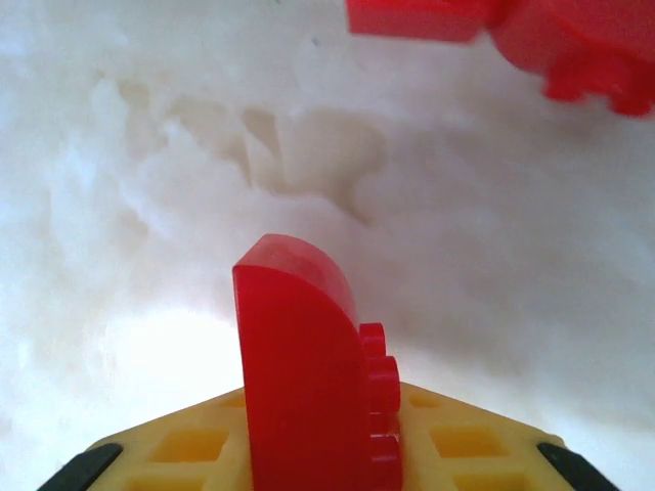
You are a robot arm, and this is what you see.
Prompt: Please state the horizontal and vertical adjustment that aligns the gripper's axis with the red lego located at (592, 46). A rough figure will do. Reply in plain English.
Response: Aligning the claw with the red lego located at (592, 46) in the gripper's frame takes 2 in right and 3 in up.

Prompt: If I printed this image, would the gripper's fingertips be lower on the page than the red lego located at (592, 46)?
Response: Yes.

